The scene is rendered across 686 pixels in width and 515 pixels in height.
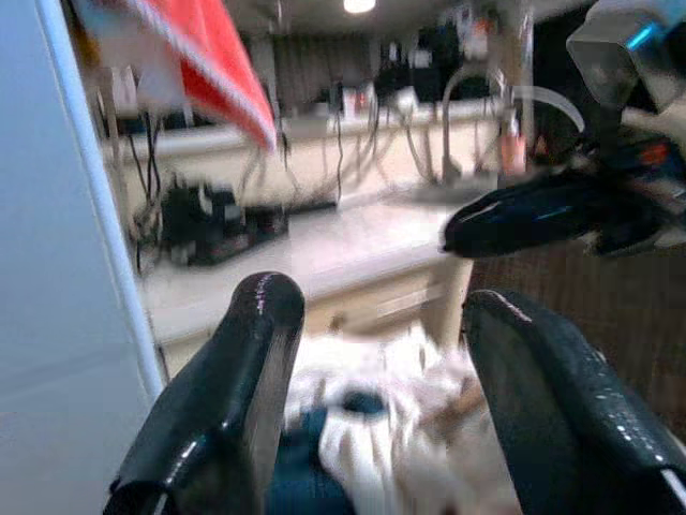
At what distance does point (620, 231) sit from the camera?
0.207m

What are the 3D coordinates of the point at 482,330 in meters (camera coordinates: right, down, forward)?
(0.031, 0.016, 0.097)

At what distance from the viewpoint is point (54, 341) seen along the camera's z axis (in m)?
0.279

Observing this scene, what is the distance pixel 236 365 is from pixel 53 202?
0.264 meters

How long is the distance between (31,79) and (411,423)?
13.60 inches

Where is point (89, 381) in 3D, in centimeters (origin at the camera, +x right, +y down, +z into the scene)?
(-17.6, 8.3, 29.5)

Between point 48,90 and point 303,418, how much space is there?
12.24 inches

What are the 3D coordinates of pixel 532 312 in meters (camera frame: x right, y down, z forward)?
(0.035, 0.010, 0.082)

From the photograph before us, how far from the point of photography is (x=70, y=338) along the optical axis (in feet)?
0.931

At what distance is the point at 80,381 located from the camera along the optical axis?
0.292 metres

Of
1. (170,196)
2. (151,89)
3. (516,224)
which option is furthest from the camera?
(170,196)

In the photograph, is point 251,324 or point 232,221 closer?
point 251,324

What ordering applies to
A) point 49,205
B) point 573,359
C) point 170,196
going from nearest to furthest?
1. point 573,359
2. point 49,205
3. point 170,196

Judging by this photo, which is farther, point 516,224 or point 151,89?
point 151,89

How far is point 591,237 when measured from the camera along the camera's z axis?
211 millimetres

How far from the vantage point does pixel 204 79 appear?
1.212ft

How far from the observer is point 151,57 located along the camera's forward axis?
34.6 centimetres

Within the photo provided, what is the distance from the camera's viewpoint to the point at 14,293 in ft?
0.865

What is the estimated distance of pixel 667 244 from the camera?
204 mm

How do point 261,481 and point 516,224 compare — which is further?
point 516,224

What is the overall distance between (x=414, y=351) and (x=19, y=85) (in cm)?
46.2

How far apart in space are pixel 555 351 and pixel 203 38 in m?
0.375

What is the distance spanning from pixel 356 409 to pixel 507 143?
0.620 metres
